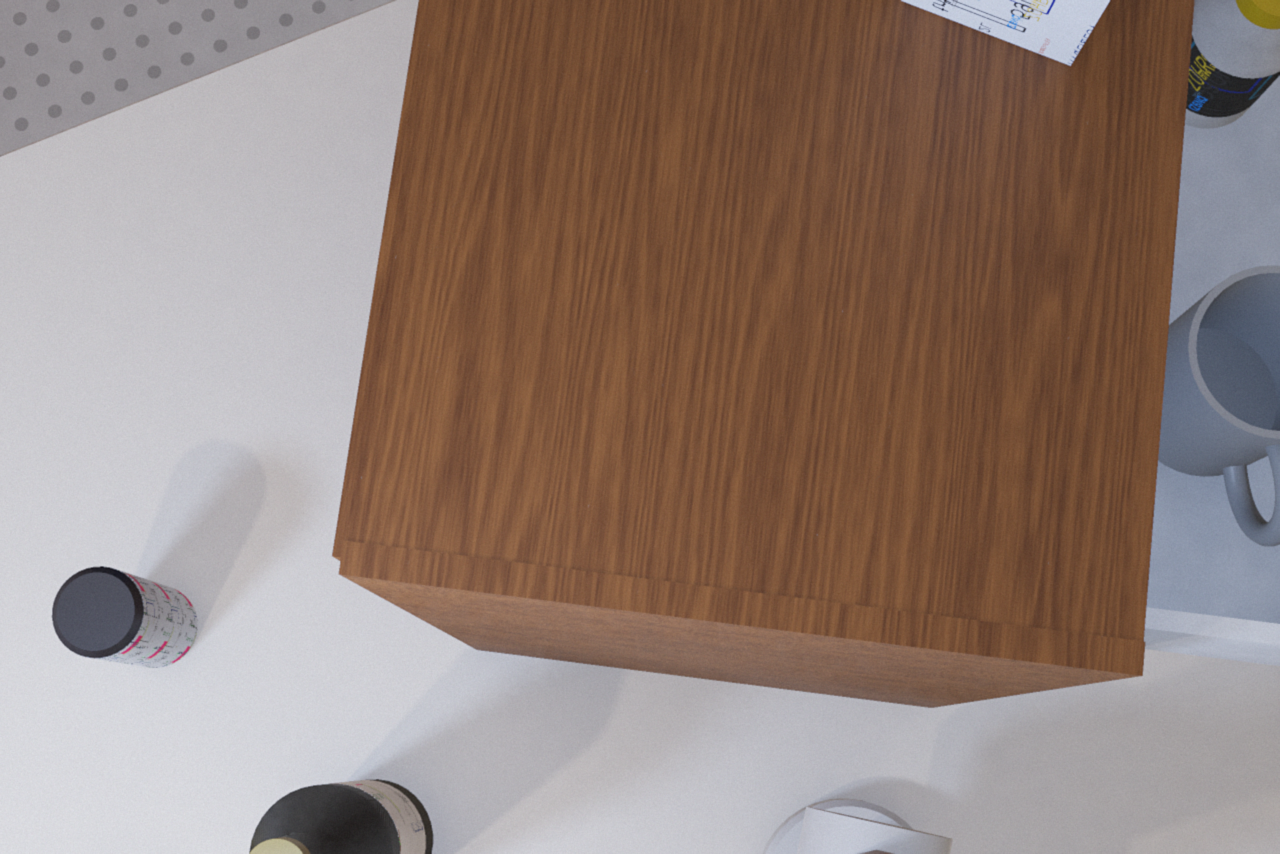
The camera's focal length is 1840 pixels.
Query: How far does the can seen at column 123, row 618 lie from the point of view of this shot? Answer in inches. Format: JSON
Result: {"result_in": 41.4}
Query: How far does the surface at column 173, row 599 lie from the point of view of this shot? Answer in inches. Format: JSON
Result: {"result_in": 44.7}
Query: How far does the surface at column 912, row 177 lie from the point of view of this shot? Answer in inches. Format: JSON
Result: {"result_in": 27.3}
